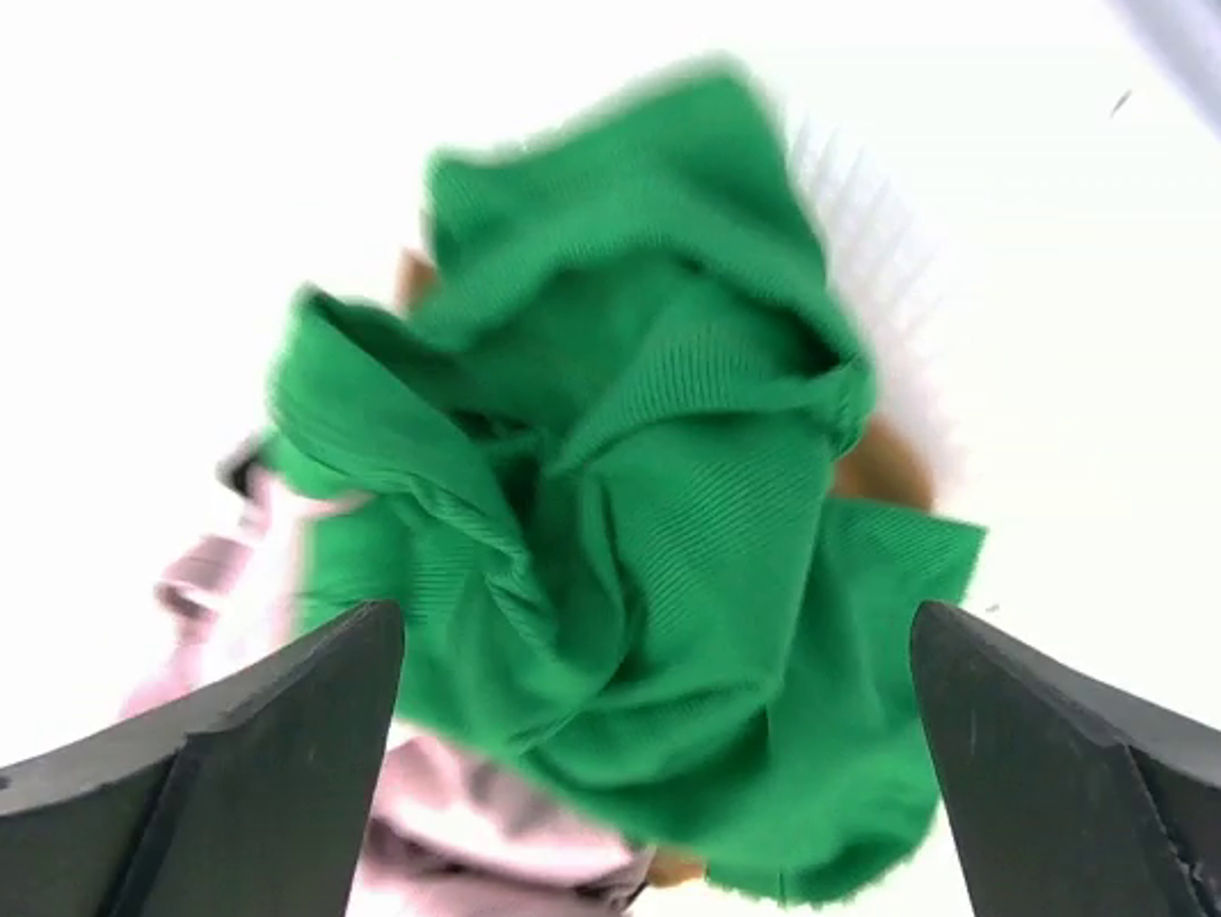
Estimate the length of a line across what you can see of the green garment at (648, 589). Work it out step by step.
True size ≈ 22.5 cm
Edges: (430, 167), (809, 901)
Apparent size = √((809 − 430)² + (901 − 167)²) = 826 px
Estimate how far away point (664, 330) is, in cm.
20.6
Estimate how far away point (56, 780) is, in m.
0.078
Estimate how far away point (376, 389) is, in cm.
20.6
